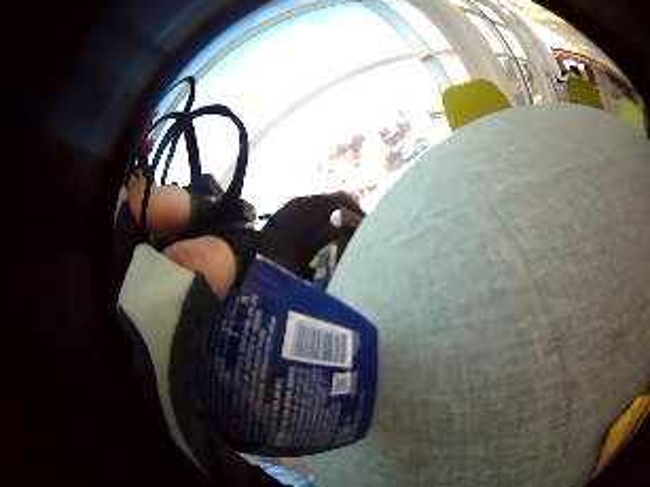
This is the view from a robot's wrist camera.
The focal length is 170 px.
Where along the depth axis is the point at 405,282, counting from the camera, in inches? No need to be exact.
Approx. 6 inches.
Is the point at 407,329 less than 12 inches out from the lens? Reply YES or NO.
YES.
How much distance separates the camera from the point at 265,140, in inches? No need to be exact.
Approx. 129 inches.
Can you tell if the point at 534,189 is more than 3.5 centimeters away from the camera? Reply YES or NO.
YES.
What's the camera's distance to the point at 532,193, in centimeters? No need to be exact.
Approx. 8 centimeters.
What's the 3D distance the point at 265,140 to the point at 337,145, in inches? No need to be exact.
Approx. 64 inches.
